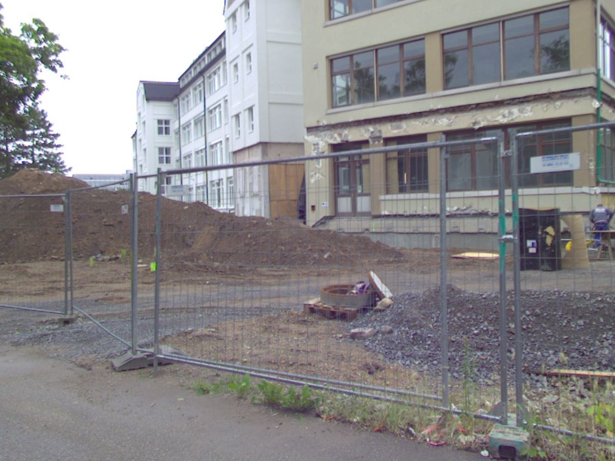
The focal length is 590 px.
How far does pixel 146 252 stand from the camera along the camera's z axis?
781 inches

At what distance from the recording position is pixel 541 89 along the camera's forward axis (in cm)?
2269

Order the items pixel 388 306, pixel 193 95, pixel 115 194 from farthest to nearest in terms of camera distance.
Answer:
pixel 193 95 > pixel 115 194 > pixel 388 306

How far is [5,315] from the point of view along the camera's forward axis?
389 inches

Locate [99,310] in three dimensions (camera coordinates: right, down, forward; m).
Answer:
(-3.73, 1.39, 10.44)

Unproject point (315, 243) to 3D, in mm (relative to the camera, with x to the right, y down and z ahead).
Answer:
(221, 362, 17901)

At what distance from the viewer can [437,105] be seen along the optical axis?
993 inches

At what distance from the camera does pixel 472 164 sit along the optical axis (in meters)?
24.7

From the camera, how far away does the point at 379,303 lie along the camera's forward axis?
840 cm

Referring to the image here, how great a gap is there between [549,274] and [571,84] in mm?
10933

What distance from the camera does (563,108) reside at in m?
22.2

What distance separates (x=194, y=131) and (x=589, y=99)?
56.3 meters

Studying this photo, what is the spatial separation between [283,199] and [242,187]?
5.03 metres

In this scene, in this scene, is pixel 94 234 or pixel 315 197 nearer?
pixel 94 234

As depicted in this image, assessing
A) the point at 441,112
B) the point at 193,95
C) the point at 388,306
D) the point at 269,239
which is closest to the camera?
the point at 388,306

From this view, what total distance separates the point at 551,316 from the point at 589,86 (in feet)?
59.3

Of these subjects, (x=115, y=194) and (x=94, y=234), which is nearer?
(x=94, y=234)

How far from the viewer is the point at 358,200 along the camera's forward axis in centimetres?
2827

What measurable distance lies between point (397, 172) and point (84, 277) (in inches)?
634

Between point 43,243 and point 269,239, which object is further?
point 43,243

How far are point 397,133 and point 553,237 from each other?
13.1 metres

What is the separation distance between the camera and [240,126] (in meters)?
43.8

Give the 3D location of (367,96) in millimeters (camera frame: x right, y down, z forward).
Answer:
(3392, -7450, 33643)
